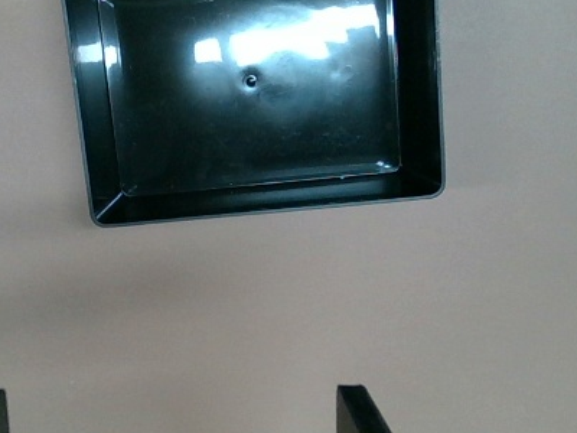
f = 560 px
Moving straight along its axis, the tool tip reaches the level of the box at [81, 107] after 14.7 in.
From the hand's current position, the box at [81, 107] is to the left.
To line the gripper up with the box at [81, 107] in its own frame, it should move 4.2 in left and 3.9 in up.
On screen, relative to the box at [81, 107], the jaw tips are lower.
